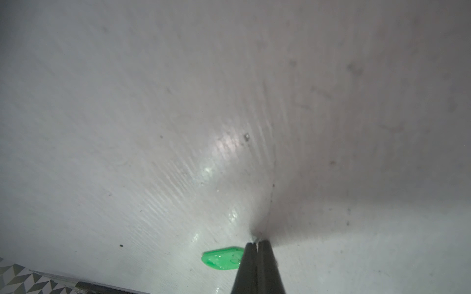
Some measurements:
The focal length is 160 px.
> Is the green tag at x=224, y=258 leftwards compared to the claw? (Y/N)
Y.
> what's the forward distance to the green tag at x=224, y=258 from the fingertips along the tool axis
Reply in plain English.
Depth-wise, along the approach, the green tag at x=224, y=258 lies in front of the fingers by 1.0 centimeters.
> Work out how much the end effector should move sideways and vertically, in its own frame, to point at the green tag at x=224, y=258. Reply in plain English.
The alignment correction needed for the green tag at x=224, y=258 in the gripper frame is 1.8 centimeters to the left and 2.6 centimeters down.
